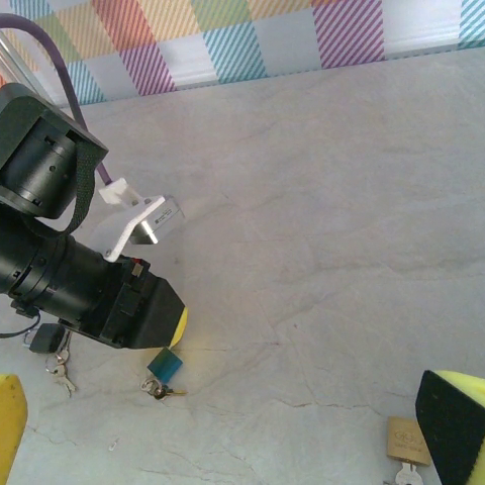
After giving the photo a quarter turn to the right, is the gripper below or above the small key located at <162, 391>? below
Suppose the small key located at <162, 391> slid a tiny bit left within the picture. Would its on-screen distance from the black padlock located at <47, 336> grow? no
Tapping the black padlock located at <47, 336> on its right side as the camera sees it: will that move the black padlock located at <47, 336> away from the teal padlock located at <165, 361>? yes
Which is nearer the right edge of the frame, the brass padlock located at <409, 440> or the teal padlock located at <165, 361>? the brass padlock
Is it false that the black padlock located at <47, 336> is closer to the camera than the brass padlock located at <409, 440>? yes
